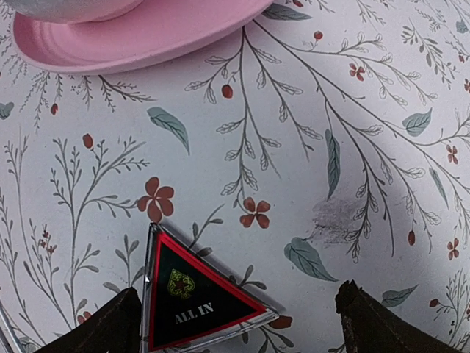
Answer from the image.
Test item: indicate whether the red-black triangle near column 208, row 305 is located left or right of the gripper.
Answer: Easy: left.
